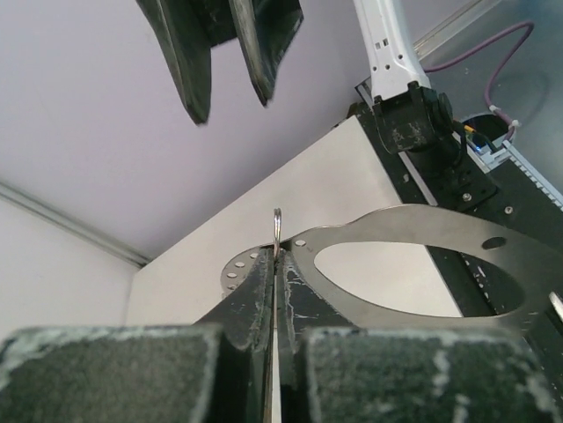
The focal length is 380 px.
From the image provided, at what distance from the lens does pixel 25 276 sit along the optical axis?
0.784 m

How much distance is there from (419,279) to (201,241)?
0.540 metres

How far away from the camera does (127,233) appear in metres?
0.994

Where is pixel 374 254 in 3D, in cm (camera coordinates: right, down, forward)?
(13.8, 6.4, 56.3)

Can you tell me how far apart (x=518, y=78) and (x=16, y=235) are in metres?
0.993

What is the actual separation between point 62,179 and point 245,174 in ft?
1.375

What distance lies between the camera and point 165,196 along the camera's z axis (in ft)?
3.049

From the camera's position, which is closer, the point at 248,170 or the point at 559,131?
the point at 559,131

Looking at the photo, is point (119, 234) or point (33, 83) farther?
point (119, 234)

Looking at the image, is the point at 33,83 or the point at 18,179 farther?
the point at 18,179

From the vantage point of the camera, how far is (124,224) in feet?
3.186

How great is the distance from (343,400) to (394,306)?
503mm

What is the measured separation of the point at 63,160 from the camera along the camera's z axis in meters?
0.825

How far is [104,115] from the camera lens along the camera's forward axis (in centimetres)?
76.9

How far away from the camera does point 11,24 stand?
0.636 metres

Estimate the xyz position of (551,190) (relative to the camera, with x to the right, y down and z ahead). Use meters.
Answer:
(0.319, -0.024, 0.444)

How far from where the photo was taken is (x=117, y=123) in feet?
2.574

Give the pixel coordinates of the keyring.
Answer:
(435,232)
